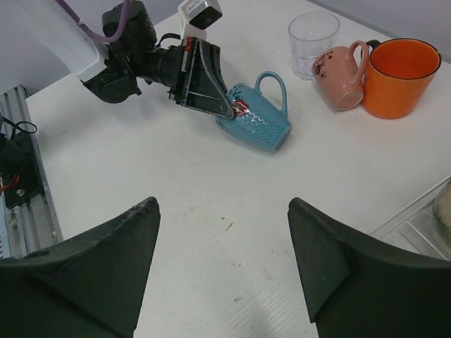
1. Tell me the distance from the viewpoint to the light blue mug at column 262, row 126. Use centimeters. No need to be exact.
Looks like 41 cm.
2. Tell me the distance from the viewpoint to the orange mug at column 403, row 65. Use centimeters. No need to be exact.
Looks like 42 cm.
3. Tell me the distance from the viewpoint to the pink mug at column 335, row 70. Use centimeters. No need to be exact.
Looks like 43 cm.
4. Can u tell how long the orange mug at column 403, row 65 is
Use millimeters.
It's 113 mm long.
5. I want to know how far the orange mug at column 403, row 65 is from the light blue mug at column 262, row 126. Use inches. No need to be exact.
Around 9 in.
